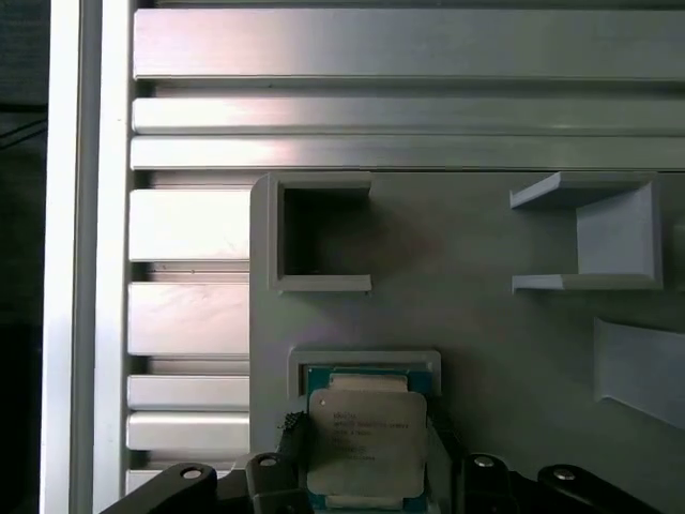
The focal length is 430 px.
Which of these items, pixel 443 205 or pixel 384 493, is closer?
pixel 384 493

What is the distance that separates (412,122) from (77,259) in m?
0.156

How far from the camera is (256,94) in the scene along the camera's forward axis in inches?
7.27

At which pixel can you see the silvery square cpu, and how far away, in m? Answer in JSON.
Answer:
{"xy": [366, 438], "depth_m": 0.151}

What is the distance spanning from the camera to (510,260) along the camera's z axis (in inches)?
6.85

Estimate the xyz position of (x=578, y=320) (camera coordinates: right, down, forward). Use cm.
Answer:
(9.8, 2.4, 17.3)

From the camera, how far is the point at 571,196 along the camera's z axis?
15.0 cm

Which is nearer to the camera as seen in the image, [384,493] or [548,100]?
[384,493]

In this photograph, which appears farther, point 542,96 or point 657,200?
point 542,96

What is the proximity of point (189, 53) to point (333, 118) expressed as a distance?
0.069 meters

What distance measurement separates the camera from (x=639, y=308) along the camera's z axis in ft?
0.569

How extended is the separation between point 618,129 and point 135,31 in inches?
8.46

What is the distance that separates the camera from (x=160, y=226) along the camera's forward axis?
0.182 m

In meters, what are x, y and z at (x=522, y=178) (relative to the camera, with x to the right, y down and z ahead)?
(0.076, -0.034, 0.176)

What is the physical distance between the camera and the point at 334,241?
0.175m

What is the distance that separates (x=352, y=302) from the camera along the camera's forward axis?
0.174m

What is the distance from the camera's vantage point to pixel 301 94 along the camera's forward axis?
0.609 feet

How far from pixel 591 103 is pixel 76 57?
0.739 ft
